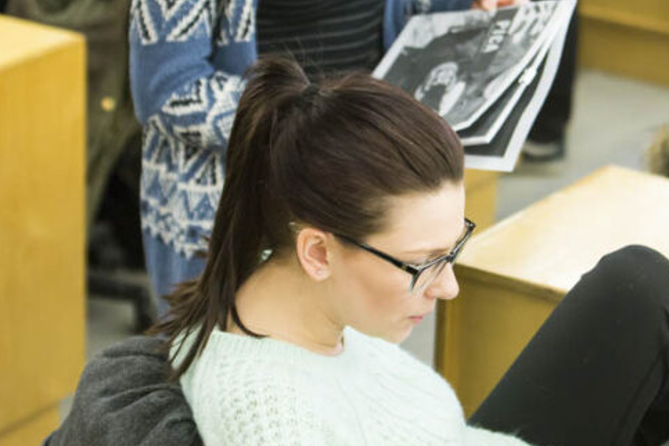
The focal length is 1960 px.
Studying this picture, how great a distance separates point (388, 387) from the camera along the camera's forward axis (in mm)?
1933

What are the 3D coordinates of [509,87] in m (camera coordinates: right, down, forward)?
(0.21, -0.16, 2.36)

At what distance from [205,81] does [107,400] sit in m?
0.61

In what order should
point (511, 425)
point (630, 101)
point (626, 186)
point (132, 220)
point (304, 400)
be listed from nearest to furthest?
point (304, 400)
point (511, 425)
point (626, 186)
point (132, 220)
point (630, 101)

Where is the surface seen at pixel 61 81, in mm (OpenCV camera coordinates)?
(-437, -228, 3163)

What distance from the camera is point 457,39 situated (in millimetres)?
2482

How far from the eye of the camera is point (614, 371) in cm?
217

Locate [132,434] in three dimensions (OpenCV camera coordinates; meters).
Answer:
(-0.19, 0.19, 1.83)

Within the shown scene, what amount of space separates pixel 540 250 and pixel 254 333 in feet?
2.86

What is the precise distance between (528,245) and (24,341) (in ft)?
3.15

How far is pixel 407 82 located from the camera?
2.46m

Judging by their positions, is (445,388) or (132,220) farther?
(132,220)

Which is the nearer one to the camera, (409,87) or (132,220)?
(409,87)

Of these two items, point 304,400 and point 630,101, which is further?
point 630,101

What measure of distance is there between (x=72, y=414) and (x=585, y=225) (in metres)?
1.02

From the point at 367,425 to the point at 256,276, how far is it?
178 mm

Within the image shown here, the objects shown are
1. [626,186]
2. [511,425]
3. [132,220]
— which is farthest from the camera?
[132,220]

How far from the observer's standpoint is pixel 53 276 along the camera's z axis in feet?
10.6

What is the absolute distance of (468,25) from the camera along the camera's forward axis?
8.18 feet

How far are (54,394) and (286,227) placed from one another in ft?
5.15

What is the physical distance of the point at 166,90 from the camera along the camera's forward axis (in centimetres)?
238

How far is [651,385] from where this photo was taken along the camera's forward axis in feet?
7.13

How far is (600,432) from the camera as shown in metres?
2.17
